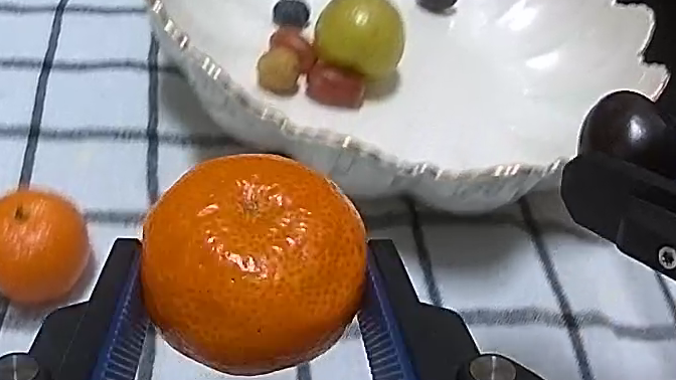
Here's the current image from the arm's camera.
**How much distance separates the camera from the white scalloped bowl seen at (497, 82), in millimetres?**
344 mm.

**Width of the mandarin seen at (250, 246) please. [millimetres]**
40 mm.

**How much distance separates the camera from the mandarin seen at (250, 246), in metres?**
0.102 m.

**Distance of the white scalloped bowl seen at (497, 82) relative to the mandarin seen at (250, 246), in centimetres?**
28.5 cm.

